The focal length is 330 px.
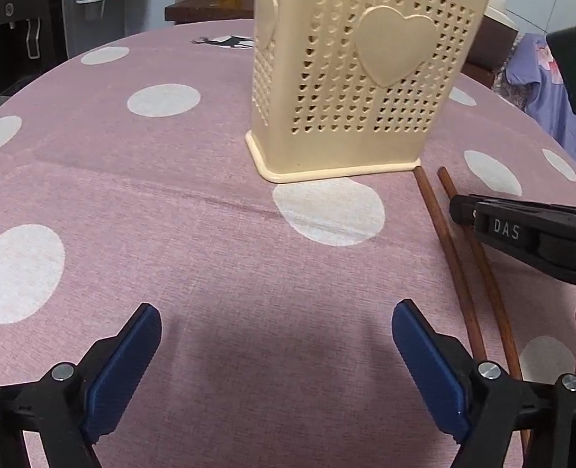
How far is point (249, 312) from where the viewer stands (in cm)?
14.6

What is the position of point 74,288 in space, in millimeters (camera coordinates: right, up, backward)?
(-107, -29, -137)

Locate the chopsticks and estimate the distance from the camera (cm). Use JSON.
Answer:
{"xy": [445, 242], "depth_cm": 18.8}

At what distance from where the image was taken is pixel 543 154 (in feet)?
1.065

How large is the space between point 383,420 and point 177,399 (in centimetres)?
8.6

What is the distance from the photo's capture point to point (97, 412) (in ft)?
0.200

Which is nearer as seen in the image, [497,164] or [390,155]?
[390,155]

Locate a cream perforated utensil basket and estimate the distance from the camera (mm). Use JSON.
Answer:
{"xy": [360, 72], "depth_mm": 161}

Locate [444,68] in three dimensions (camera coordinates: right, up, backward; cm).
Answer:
(10.2, 10.4, -17.1)

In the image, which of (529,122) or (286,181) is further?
(529,122)

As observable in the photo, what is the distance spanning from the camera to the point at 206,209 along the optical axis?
0.183 metres

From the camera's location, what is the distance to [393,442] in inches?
4.41

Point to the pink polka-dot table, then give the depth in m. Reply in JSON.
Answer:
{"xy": [180, 199], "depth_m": 0.186}

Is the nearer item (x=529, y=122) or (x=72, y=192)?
(x=72, y=192)

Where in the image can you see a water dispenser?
(27, 9)

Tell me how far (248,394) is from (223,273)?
61mm

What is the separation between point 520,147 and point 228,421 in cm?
41.4

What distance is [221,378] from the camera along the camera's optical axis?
0.406 ft

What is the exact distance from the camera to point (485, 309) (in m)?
0.160

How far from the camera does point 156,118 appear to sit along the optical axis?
242mm

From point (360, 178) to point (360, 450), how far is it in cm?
17.1
